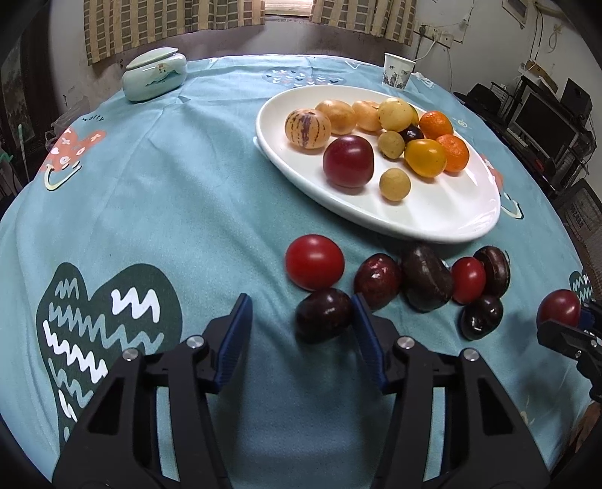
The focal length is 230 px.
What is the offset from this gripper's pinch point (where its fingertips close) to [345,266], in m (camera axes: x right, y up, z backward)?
(0.028, 0.017, -0.012)

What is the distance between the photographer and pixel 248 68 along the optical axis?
383mm

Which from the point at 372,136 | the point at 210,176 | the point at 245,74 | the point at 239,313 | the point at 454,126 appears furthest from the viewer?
the point at 245,74

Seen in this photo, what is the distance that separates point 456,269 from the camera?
130mm

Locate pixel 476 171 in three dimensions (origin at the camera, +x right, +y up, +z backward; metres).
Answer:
(0.204, 0.078, -0.203)

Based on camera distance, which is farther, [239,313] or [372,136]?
[372,136]

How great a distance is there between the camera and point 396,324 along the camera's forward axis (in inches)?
4.85

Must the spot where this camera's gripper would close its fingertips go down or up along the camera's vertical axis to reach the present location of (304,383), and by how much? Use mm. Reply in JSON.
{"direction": "down", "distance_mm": 38}

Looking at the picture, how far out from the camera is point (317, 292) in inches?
4.45

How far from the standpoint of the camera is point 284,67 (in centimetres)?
39.9

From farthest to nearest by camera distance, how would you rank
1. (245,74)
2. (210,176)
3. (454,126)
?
1. (245,74)
2. (454,126)
3. (210,176)

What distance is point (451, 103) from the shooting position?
0.398 metres

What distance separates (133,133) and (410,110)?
1.098 ft

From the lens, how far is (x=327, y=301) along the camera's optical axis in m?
0.106

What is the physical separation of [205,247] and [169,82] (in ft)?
1.213

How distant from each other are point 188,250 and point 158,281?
2.9 cm

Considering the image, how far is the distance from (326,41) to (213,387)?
119.2cm

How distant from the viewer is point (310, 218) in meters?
0.162

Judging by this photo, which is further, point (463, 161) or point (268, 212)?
point (463, 161)

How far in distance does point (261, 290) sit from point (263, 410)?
0.068 metres

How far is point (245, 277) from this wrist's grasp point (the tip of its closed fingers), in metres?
0.035

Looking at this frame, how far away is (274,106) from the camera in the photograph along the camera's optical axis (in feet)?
0.677

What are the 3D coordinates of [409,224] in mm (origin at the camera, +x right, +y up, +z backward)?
(83, 11, -162)

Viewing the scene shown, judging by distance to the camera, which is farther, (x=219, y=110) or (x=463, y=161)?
(x=219, y=110)

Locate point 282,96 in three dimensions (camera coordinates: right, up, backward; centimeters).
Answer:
(-2.0, 15.6, -21.7)

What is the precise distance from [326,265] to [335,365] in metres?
0.054

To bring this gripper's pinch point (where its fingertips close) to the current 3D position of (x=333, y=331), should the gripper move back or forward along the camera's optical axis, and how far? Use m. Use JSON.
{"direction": "back", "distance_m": 0.028}
